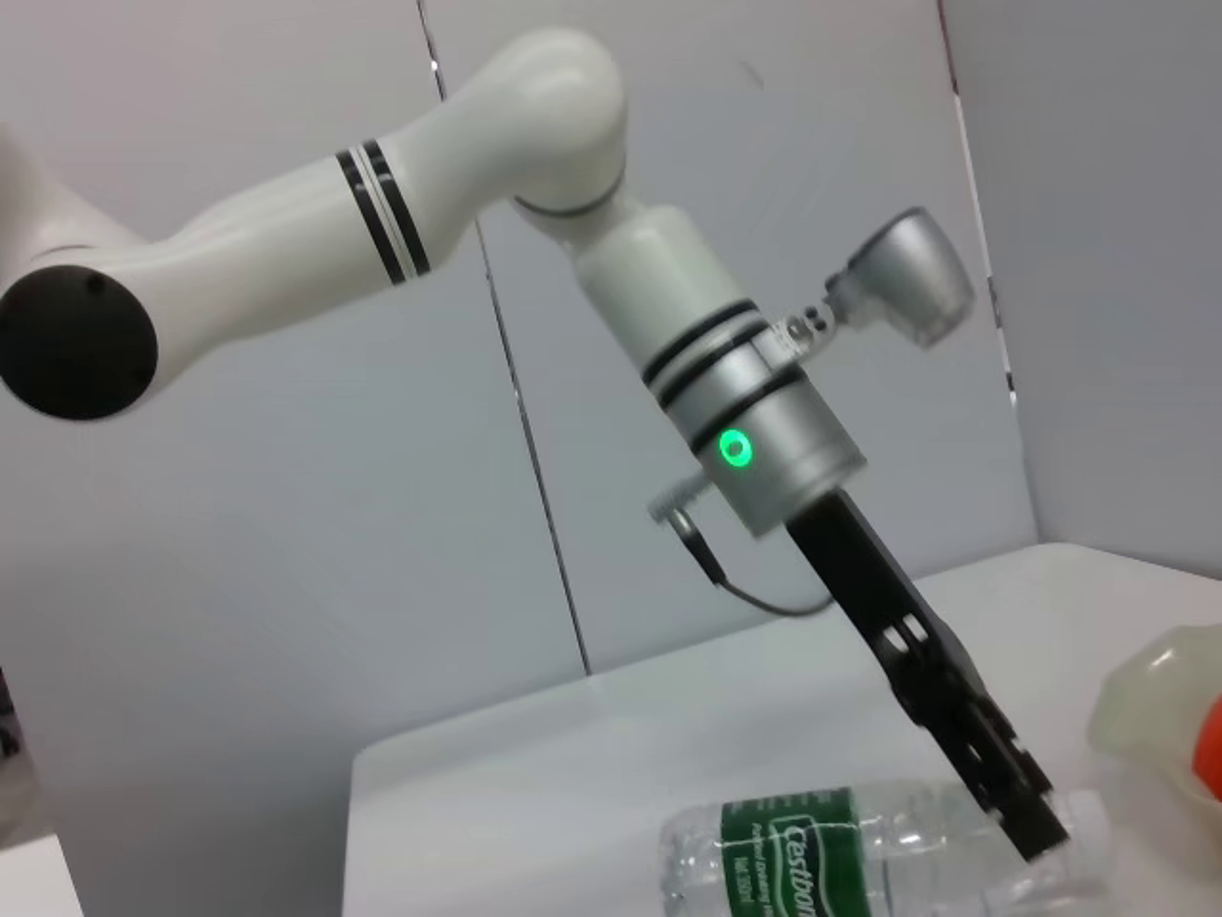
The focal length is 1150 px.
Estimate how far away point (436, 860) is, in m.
0.65
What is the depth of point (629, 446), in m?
0.90
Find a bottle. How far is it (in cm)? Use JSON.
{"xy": [909, 849], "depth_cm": 45.2}
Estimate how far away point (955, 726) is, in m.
0.44
